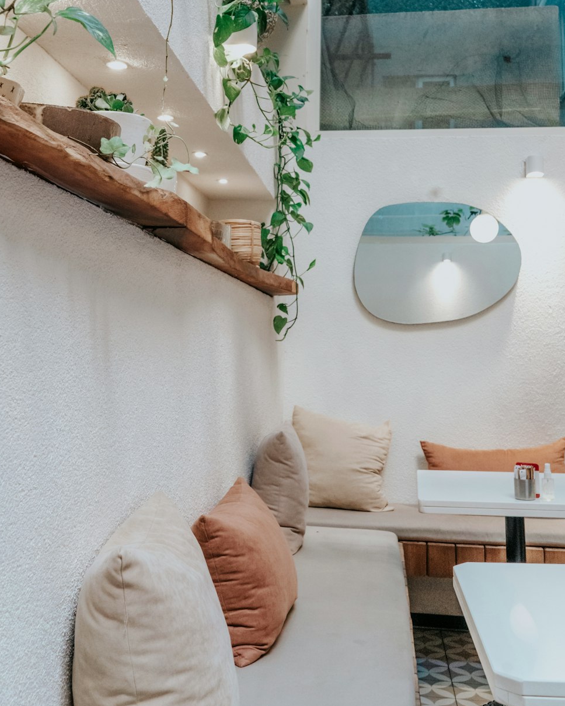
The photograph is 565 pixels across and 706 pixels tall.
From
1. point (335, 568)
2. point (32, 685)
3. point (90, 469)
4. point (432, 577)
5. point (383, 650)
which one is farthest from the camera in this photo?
point (432, 577)

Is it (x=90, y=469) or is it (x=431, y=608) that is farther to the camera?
(x=431, y=608)

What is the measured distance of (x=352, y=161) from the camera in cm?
378

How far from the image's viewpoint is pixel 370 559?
2.67 metres

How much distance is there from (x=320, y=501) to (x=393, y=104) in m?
2.25

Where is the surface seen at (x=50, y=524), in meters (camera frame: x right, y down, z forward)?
(-0.40, 0.30, 1.17)

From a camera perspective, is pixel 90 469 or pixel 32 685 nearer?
pixel 32 685

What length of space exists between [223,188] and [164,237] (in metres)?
1.34

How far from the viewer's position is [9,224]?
1049mm

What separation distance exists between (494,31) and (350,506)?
8.96 feet

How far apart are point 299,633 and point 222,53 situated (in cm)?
171

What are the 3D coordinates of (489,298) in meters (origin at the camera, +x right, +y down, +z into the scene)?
(1.12, -0.30, 3.65)

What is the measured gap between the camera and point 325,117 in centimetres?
387

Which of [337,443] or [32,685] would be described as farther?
[337,443]

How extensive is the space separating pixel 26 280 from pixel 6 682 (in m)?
0.63

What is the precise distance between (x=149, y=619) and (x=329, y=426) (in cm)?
248

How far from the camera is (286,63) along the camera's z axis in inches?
146

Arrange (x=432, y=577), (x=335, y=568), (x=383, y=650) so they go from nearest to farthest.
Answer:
(x=383, y=650) < (x=335, y=568) < (x=432, y=577)

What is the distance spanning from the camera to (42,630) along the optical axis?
1.14 meters

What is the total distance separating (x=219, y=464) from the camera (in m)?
2.40

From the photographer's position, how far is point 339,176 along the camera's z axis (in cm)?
380

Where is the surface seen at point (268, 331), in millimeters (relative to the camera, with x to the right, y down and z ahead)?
(-74, -113, 3469)

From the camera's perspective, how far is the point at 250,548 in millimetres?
1870
